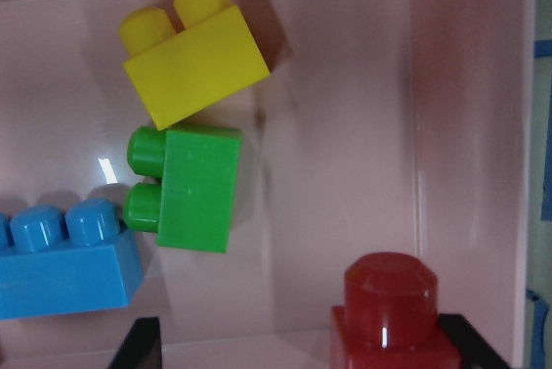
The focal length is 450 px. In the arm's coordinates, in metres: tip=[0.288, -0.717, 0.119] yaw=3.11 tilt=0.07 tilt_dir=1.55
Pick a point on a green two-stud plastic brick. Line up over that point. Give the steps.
Green two-stud plastic brick: pixel (186, 209)
Where the gripper would land: (284, 227)
Error right in the picture ≈ -0.052 m
Error up in the picture ≈ 0.021 m
Picture right, in the arm's axes = (cos(yaw), sin(yaw)) = (cos(3.11), sin(3.11)) = (-1.000, 0.032)
Picture up, in the arm's axes = (-sin(yaw), cos(yaw)) = (-0.032, -1.000)
Move = error right · picture right + error up · picture up = -0.052 · (-1.000, 0.032) + 0.021 · (-0.032, -1.000) = (0.051, -0.023) m
Target = tip + move = (0.288, -0.717) + (0.051, -0.023) = (0.339, -0.740) m
Length of the move = √(0.051² + (-0.023)²) = 0.056 m
Lined up already (within 0.02 m)? 0.056 ≥ 0.02, so no
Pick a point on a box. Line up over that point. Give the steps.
Box: pixel (385, 124)
Where the gripper would land: (284, 227)
Error right in the picture ≈ 0.058 m
Error up in the picture ≈ 0.060 m
Picture right, in the arm's axes = (cos(yaw), sin(yaw)) = (cos(3.11), sin(3.11)) = (-1.000, 0.032)
Picture up, in the arm's axes = (-sin(yaw), cos(yaw)) = (-0.032, -1.000)
Move = error right · picture right + error up · picture up = 0.058 · (-1.000, 0.032) + 0.060 · (-0.032, -1.000) = (-0.060, -0.058) m
Target = tip + move = (0.288, -0.717) + (-0.060, -0.058) = (0.228, -0.775) m
Length of the move = √((-0.060)² + (-0.058)²) = 0.083 m
Lined up already (within 0.02 m)? 0.083 ≥ 0.02, so no
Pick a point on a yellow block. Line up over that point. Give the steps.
Yellow block: pixel (181, 72)
Where the gripper would land: (284, 227)
Error right in the picture ≈ -0.050 m
Error up in the picture ≈ 0.090 m
Picture right, in the arm's axes = (cos(yaw), sin(yaw)) = (cos(3.11), sin(3.11)) = (-1.000, 0.032)
Picture up, in the arm's axes = (-sin(yaw), cos(yaw)) = (-0.032, -1.000)
Move = error right · picture right + error up · picture up = -0.050 · (-1.000, 0.032) + 0.090 · (-0.032, -1.000) = (0.047, -0.092) m
Target = tip + move = (0.288, -0.717) + (0.047, -0.092) = (0.335, -0.809) m
Length of the move = √(0.047² + (-0.092)²) = 0.103 m
Lined up already (within 0.02 m)? 0.103 ≥ 0.02, so no
